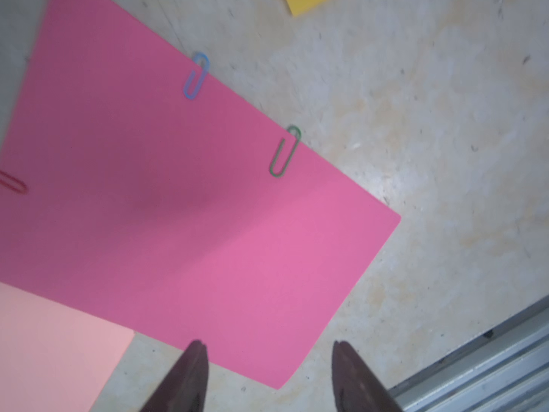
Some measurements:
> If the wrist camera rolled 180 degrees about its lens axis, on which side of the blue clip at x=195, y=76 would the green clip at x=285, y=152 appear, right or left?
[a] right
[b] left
[b]
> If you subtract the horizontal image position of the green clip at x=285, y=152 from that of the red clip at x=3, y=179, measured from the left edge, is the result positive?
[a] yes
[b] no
[b]
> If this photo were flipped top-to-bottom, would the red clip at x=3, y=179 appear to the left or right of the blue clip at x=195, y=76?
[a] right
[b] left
[b]
